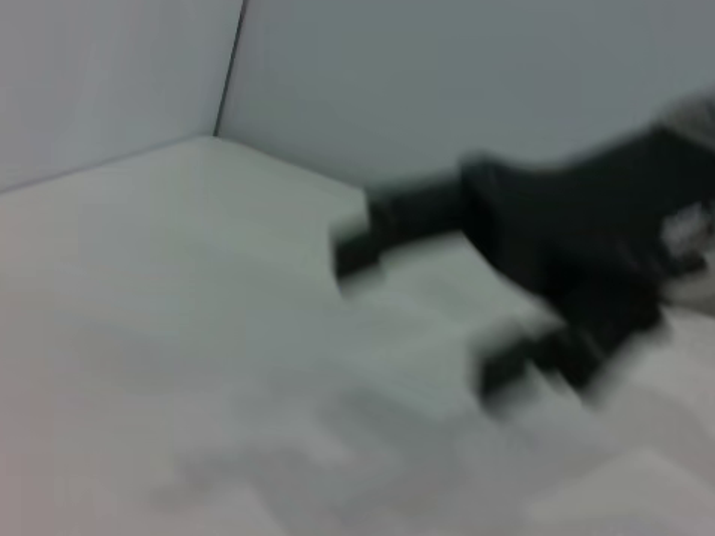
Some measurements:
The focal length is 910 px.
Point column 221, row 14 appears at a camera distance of 29 inches.
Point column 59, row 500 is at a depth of 13 inches.
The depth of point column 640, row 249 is 12 inches.
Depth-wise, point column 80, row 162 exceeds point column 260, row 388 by 7 inches.
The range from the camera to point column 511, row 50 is 29 inches.
